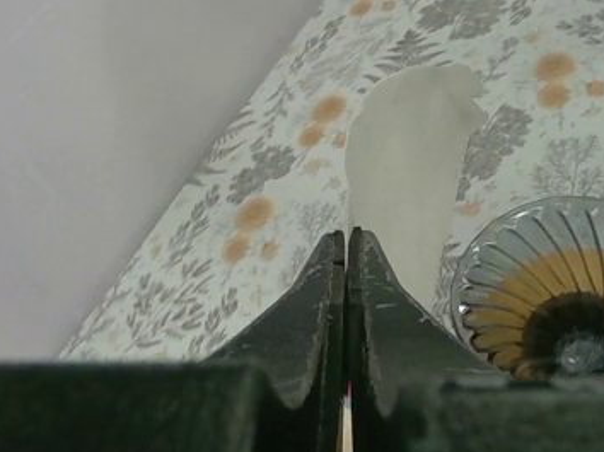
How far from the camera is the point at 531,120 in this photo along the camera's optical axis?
1.937 feet

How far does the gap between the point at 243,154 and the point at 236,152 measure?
11mm

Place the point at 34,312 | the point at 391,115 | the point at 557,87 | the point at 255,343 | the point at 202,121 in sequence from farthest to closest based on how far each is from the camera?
the point at 202,121
the point at 34,312
the point at 557,87
the point at 391,115
the point at 255,343

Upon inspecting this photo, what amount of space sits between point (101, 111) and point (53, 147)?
0.059 m

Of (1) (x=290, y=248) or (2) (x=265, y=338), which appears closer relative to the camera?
(2) (x=265, y=338)

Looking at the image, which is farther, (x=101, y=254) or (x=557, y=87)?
(x=101, y=254)

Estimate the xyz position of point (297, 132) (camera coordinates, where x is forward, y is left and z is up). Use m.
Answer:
(0.721, 0.004, 0.102)

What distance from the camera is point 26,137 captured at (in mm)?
610

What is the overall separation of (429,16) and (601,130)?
0.277m

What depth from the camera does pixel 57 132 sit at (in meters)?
0.632

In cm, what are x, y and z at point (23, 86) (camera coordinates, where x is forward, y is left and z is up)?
(59.7, 24.4, 12.4)

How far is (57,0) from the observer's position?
60.4cm

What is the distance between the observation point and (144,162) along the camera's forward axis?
712 millimetres

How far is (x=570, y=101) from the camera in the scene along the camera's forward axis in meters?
0.585

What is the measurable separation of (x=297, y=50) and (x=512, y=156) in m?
0.345

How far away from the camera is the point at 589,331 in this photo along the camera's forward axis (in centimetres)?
36.3

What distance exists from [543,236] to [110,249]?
1.554 ft

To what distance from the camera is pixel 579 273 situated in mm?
361

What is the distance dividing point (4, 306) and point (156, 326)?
0.440 ft

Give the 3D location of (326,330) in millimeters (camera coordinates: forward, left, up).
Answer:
(94, -4, -14)

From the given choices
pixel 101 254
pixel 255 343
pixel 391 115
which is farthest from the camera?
pixel 101 254

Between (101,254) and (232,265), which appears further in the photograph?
(101,254)

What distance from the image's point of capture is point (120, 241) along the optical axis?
0.706m
